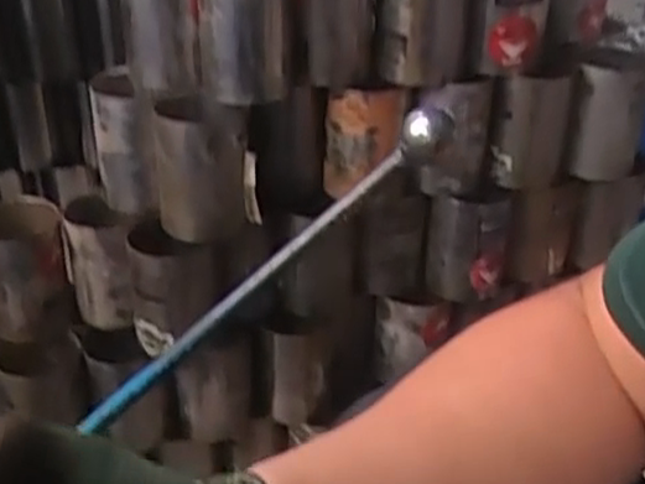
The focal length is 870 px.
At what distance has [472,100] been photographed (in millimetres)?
890

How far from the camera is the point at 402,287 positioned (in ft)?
3.444

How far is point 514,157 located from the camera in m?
0.938

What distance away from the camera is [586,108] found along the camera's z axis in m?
0.932

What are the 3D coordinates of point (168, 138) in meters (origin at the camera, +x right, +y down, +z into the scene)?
(-0.146, -0.099, 0.821)

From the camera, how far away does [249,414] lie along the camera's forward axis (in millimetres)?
1008

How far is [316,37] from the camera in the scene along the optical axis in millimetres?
854

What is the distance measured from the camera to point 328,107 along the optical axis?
87.9 cm

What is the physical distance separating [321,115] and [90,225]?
0.873 ft

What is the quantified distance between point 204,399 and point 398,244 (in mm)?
280

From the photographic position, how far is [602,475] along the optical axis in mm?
431

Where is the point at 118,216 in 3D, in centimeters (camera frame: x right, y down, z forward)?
(-21.8, -2.8, 92.3)

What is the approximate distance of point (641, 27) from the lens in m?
1.805

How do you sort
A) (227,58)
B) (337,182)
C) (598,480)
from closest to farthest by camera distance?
(598,480) < (227,58) < (337,182)

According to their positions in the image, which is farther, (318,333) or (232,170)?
(318,333)

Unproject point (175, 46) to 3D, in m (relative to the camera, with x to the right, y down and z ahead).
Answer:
(-0.145, -0.193, 0.853)

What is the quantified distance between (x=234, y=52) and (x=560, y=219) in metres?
0.426

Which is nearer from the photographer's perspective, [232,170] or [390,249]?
[232,170]

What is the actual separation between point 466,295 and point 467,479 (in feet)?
2.069

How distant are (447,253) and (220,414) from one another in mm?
319

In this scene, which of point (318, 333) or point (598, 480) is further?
point (318, 333)

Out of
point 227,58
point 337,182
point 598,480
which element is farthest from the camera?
point 337,182

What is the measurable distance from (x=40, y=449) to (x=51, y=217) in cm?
66.9
